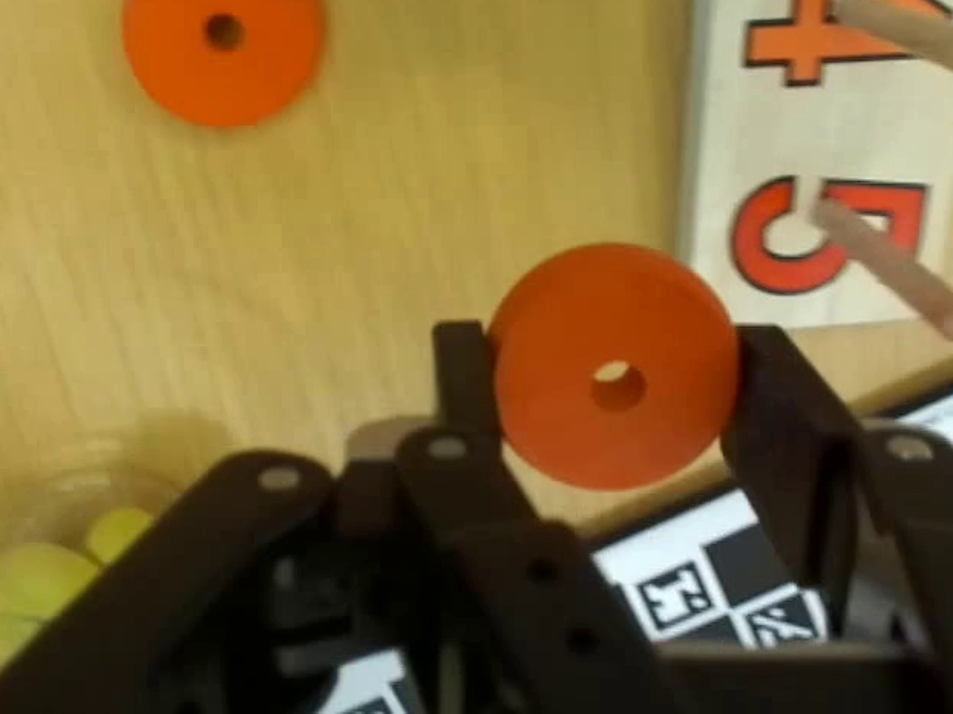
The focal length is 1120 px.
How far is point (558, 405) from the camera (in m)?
0.164
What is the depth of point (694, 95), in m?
0.220
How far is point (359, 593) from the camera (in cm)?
11.8
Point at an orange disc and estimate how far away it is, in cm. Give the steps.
Location: (224, 0)
Endpoints: (123, 26), (322, 26)
Span in pixels = 322 − 123 = 199 px
Physical span ≈ 3.6 cm
Distance from the camera = focal length × physical span ÷ span in pixels = 1120 × 3.6 ÷ 199 = 20.3 cm
